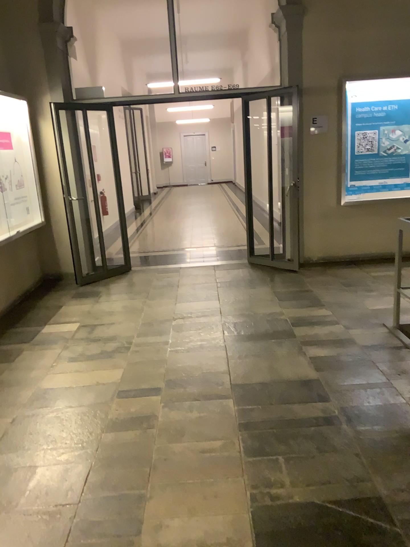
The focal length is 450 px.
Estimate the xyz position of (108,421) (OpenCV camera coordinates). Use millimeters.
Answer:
(-562, 905, 2682)

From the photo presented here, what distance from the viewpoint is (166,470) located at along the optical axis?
2225 millimetres

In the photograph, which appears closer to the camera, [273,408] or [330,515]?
[330,515]

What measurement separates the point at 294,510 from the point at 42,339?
108 inches

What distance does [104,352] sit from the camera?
11.9 feet

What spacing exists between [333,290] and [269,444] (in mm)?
2690

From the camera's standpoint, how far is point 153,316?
4.38 metres

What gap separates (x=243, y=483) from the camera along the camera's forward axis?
83.0 inches

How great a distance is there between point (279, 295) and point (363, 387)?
1935mm

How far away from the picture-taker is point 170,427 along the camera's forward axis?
8.46 feet

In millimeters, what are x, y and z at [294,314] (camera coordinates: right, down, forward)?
(835, 429, 4188)

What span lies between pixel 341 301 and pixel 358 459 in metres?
2.39

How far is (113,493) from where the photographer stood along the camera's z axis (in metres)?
2.09

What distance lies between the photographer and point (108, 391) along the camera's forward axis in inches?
119

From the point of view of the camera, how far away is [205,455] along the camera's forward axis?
2.32 meters

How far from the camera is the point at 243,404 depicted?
2.77m

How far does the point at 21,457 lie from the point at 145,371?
105cm

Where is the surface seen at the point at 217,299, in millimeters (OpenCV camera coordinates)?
(142, 328, 4715)

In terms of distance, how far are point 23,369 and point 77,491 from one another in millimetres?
1535
